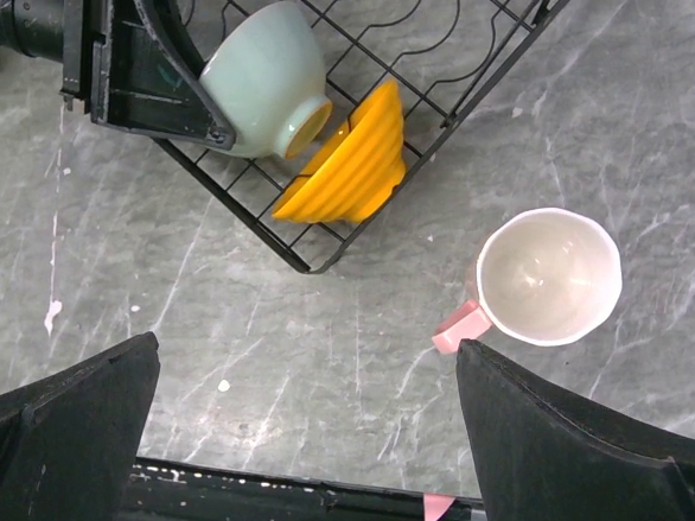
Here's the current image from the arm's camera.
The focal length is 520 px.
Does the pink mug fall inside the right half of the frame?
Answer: yes
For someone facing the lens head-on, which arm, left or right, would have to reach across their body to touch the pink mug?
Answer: right
